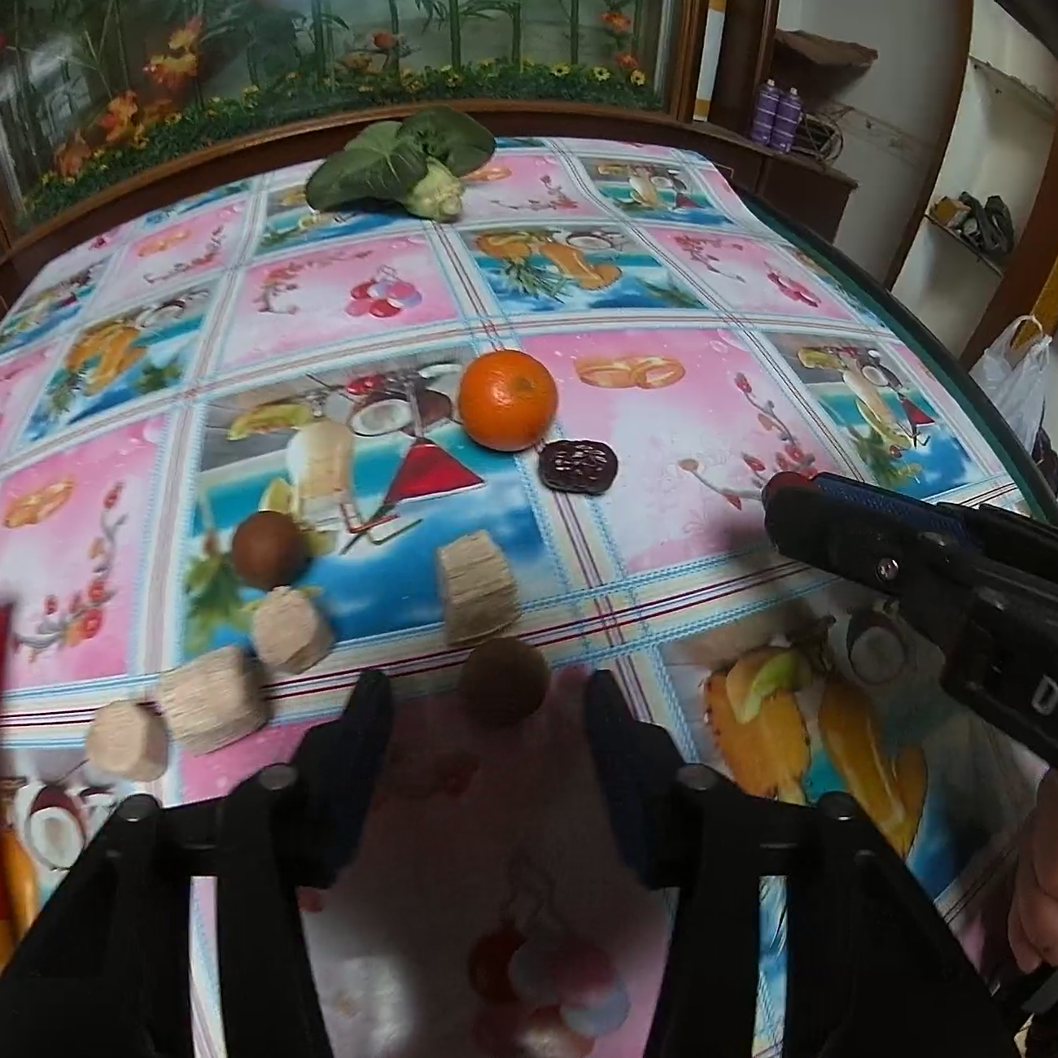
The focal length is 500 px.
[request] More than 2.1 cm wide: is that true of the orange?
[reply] yes
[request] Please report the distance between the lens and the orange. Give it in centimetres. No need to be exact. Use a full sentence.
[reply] The camera sees the orange at a depth of 16 cm.
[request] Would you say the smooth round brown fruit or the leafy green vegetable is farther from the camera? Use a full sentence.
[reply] Between the smooth round brown fruit and the leafy green vegetable, the greater distance from the camera belongs to the leafy green vegetable.
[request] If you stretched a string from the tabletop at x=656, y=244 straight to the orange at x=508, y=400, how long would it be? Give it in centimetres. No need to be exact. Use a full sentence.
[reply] As the crow flies, the tabletop to the orange is 25 cm.
